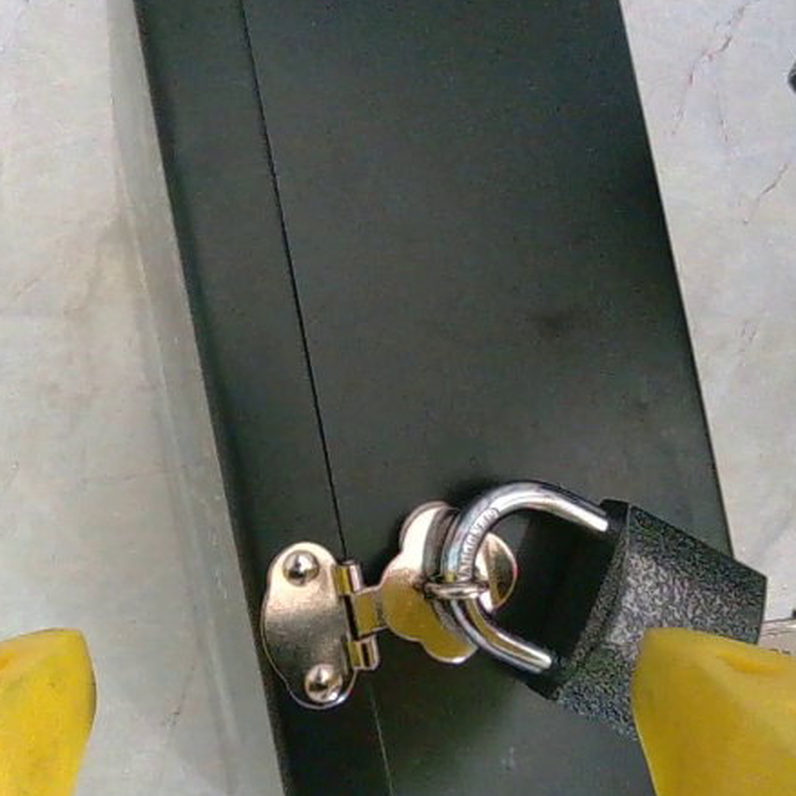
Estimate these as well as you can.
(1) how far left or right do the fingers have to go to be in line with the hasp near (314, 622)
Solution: 7 mm to the left
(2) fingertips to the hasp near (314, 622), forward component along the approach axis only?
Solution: approx. 9 mm
